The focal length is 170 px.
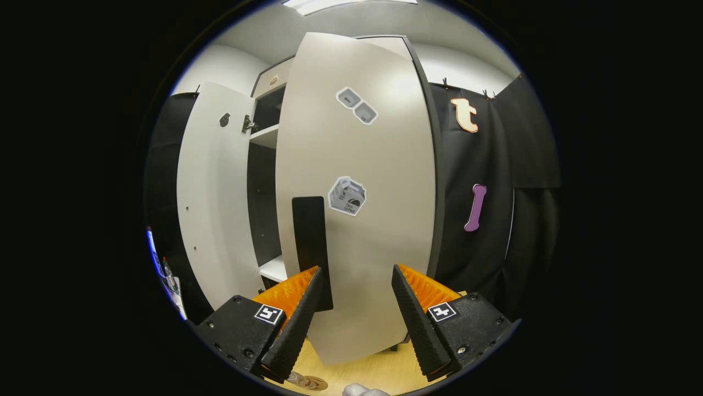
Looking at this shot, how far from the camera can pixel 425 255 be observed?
279 mm

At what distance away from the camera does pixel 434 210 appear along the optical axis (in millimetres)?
269

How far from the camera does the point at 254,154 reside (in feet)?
1.393

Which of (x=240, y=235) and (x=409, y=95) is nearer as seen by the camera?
(x=409, y=95)

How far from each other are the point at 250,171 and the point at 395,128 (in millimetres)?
427

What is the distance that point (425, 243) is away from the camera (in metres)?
0.275

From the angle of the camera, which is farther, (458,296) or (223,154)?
(223,154)

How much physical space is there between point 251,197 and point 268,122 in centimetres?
30.1

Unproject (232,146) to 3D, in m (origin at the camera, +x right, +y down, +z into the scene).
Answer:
(-0.330, -0.205, 0.326)

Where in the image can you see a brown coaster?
(312, 383)

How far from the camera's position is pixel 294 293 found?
9.9cm

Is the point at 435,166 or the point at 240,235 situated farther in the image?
the point at 240,235

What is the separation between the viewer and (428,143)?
0.807 ft

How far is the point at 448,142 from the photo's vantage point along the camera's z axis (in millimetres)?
718

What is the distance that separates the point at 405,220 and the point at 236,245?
455 millimetres

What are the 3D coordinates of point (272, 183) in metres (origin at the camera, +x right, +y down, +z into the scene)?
(-0.286, -0.113, 0.540)

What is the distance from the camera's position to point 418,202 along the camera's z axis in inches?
10.30

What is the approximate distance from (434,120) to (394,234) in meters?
0.255
